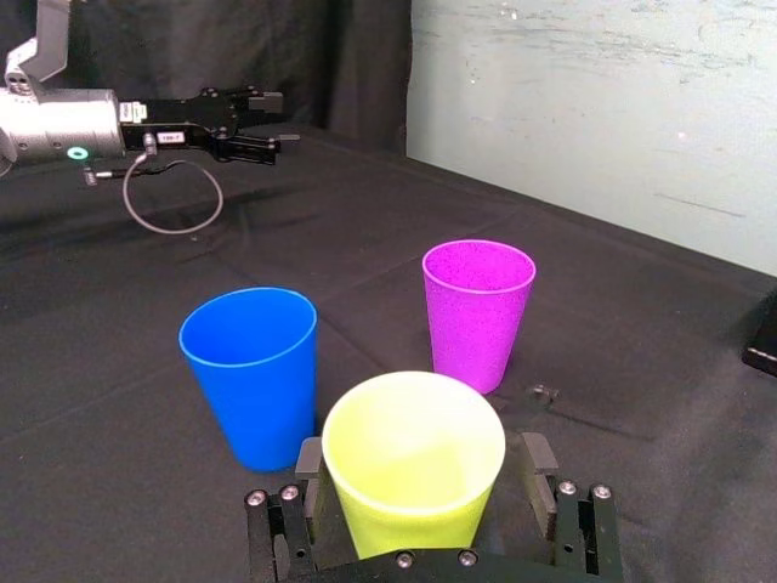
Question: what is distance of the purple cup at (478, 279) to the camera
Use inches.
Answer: 12.2

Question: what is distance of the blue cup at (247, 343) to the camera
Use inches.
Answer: 10.3

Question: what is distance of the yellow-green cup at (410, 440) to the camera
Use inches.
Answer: 7.9

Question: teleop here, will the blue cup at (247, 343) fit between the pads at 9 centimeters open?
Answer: Yep.

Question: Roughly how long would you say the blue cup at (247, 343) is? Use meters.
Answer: 0.094

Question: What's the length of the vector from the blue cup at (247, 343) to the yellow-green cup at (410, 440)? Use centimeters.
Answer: 11.3

